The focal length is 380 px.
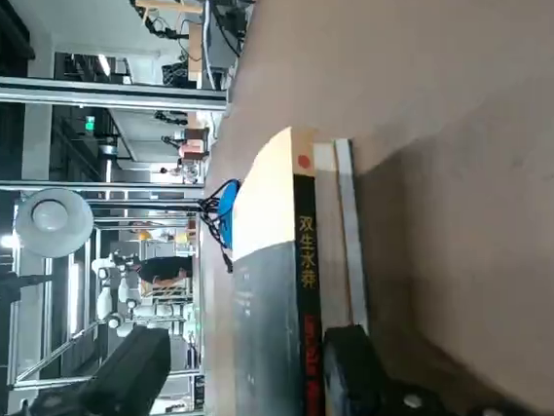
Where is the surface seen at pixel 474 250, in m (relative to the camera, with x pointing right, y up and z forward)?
(0.069, -0.015, 0.131)

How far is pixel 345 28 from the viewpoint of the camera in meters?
0.240

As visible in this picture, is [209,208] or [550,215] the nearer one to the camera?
[550,215]

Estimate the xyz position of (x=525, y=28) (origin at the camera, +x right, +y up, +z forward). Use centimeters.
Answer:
(7.4, 5.3, 11.3)

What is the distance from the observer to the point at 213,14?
0.678m

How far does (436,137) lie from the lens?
0.499ft

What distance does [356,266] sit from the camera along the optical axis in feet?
0.692

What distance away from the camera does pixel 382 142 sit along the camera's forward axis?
195 mm

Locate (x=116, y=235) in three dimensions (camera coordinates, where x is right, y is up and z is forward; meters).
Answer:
(-2.271, -0.387, 5.280)

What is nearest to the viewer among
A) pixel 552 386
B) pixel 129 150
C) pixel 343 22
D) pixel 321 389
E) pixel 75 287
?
pixel 552 386

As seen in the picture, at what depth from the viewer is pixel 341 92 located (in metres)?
0.246

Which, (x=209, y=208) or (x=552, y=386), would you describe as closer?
(x=552, y=386)

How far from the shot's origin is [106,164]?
5931 millimetres

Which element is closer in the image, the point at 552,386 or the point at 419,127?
the point at 552,386

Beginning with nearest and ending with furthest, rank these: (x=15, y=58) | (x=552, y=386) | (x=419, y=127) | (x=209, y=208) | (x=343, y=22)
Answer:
(x=552, y=386) < (x=419, y=127) < (x=343, y=22) < (x=209, y=208) < (x=15, y=58)

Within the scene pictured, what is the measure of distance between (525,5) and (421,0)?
0.192 feet

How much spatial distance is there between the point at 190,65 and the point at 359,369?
1830 millimetres

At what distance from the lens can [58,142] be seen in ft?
18.286

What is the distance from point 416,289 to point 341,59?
0.157 meters

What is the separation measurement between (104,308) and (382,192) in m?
3.431

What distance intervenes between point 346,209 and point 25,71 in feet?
19.800

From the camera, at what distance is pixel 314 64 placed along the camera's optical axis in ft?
0.971

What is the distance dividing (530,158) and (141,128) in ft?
19.670
